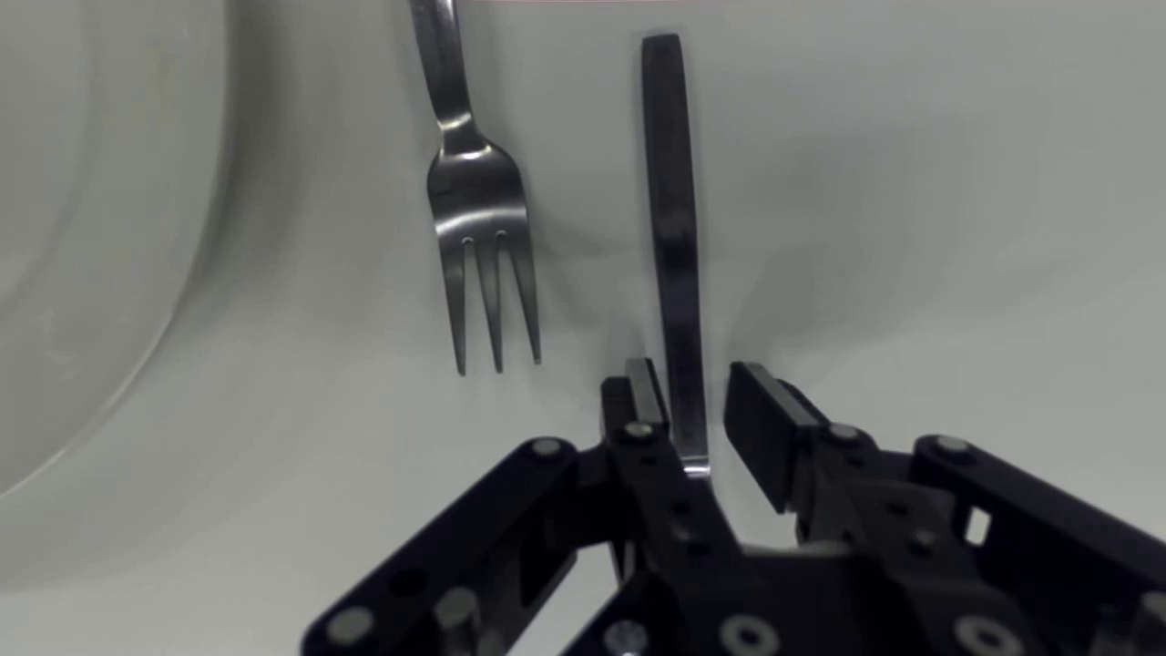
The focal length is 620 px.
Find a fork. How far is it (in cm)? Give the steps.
Location: (475, 179)
Opposite edges: (427, 191), (520, 175)
Apparent size = √((520 - 427)² + (191 - 175)²) = 94 px
Physical size ≈ 2.5 cm
Distance = focal length · physical size / apparent size = 620 · 2.5 / 94 = 16.5 cm
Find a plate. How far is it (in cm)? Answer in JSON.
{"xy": [115, 66], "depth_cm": 14.9}
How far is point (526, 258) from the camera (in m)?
0.165
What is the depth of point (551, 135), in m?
0.164
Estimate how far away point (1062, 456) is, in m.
0.173
